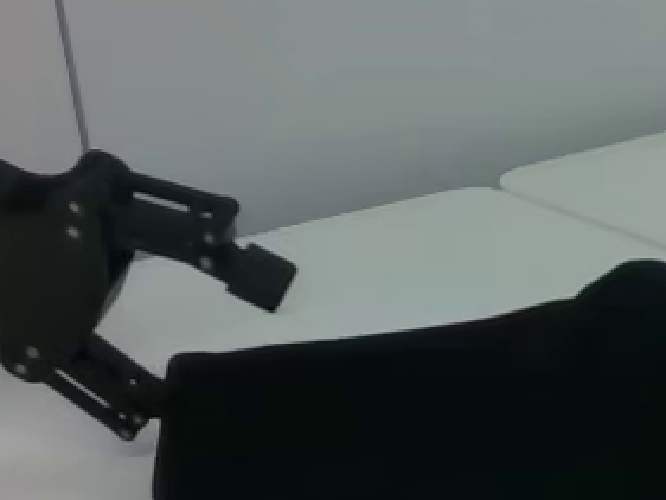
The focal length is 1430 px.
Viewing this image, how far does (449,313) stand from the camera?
0.646 metres

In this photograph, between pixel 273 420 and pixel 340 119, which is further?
pixel 340 119

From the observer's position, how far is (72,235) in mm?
502

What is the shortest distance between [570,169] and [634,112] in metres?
0.113

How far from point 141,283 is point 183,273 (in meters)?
0.022

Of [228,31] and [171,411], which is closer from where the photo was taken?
[171,411]

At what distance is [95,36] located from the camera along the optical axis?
81.5cm

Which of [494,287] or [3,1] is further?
[3,1]

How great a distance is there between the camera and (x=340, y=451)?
0.504m

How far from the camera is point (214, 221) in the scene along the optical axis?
1.709 ft

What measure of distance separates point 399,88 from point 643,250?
9.48 inches

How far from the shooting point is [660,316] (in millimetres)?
582

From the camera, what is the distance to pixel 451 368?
557 mm

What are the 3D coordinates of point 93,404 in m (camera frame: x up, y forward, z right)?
(-0.055, 0.533, -0.085)

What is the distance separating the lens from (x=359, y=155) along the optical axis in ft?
2.910

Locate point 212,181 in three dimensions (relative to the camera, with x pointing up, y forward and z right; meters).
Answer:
(0.041, 0.860, -0.070)

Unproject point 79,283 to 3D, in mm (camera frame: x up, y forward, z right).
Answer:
(-11, 505, -85)

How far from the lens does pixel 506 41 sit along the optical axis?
90.0cm

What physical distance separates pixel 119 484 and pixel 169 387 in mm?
41

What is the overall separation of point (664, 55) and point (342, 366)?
0.470 metres

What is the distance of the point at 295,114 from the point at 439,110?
9.4cm

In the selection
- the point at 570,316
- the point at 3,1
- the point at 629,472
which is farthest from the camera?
the point at 3,1

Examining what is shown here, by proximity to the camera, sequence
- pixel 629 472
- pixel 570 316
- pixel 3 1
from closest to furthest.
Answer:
pixel 629 472 < pixel 570 316 < pixel 3 1
